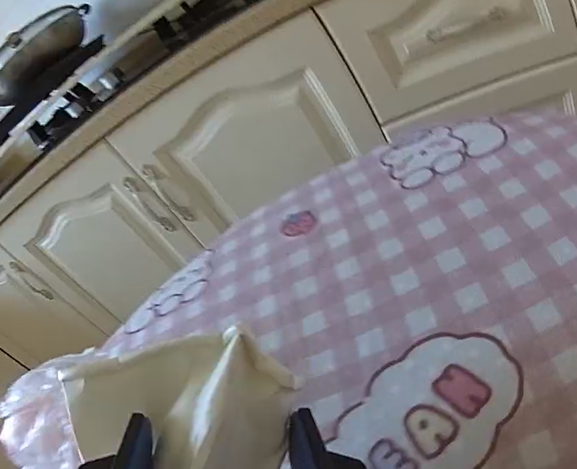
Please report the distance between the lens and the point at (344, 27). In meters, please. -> 0.595
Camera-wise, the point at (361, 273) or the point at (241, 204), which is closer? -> point at (361, 273)
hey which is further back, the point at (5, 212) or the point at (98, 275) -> point at (98, 275)
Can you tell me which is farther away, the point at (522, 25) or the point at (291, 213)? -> point at (522, 25)
